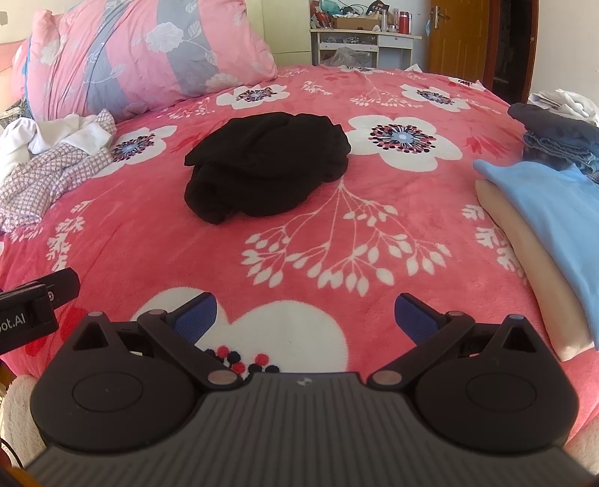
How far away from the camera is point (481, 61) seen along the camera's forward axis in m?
1.880

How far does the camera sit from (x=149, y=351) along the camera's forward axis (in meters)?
0.076

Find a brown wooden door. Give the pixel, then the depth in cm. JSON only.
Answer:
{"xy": [459, 38], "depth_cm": 168.0}

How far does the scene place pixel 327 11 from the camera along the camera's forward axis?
178.9 centimetres

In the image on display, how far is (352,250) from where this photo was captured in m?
0.277

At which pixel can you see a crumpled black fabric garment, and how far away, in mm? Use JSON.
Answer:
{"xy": [268, 171], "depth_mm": 317}

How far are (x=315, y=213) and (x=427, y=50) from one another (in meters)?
2.314

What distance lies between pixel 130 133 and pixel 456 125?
83.2 cm

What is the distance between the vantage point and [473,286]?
0.227m

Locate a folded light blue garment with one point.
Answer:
(554,210)

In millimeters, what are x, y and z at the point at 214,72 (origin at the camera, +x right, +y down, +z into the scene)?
(-287, -504, 753)

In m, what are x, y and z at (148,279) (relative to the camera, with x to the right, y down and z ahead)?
(-0.163, 0.050, 0.257)

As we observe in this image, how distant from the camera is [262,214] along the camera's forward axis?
32.7cm

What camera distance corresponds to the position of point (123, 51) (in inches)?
22.34

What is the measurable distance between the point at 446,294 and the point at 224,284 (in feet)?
0.673

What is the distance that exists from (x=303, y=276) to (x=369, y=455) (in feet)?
0.727

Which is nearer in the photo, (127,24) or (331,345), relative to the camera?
(331,345)

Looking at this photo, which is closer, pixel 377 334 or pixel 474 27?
pixel 377 334

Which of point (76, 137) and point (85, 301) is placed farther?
point (76, 137)

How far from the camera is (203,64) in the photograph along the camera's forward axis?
716mm

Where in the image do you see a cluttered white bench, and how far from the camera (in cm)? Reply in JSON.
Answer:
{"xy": [365, 38], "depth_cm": 176.4}
